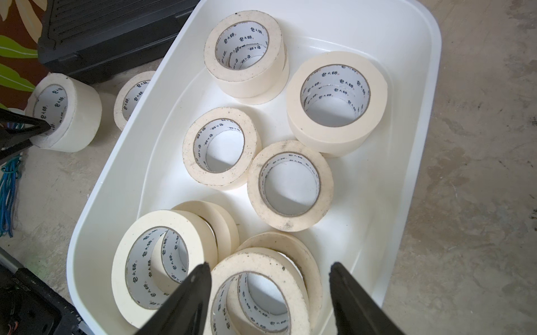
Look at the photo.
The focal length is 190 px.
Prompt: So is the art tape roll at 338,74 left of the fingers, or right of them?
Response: Right.

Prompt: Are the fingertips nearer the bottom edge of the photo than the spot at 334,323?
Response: No.

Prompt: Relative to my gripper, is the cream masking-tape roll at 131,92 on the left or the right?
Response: Left.

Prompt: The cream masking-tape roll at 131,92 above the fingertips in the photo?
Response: Yes.

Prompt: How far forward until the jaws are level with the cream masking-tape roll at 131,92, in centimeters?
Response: 30cm.

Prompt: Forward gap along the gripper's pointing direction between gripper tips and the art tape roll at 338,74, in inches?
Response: 8in.

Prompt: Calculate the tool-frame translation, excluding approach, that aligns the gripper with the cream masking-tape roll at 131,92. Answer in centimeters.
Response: 25cm to the left; 5cm up.

